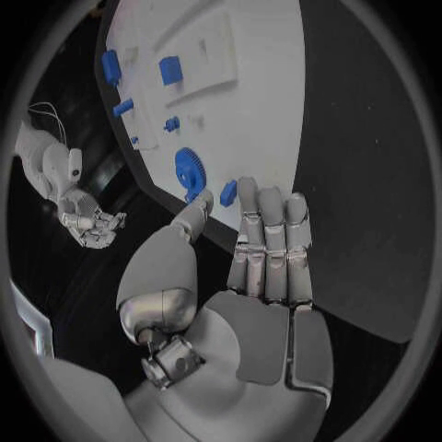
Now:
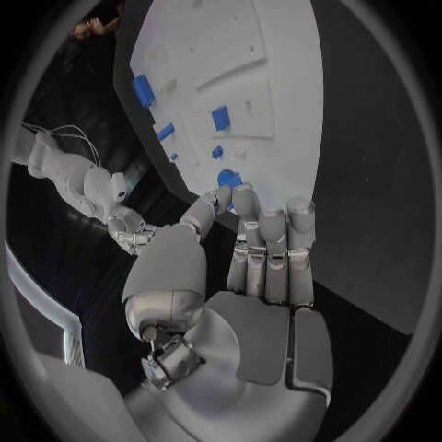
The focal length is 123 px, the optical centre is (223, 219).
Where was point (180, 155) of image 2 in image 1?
[140, 136]
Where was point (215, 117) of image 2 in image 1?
[163, 68]
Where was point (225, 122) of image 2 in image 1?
[175, 75]
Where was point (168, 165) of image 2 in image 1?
[133, 153]
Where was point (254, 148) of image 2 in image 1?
[212, 107]
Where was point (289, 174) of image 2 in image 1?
[259, 136]
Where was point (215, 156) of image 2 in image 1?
[168, 127]
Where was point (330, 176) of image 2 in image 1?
[320, 134]
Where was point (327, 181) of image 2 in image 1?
[316, 144]
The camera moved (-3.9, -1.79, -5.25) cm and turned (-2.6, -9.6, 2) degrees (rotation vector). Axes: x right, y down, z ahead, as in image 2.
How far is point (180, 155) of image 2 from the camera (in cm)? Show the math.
Match in image 1: (140, 136)
Lens distortion: too large to triangulate
Depth by eye ≈ 27.9 cm
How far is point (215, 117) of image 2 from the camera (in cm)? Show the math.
Match in image 1: (163, 68)
Lens distortion: too large to triangulate
Depth by eye ≈ 12.9 cm
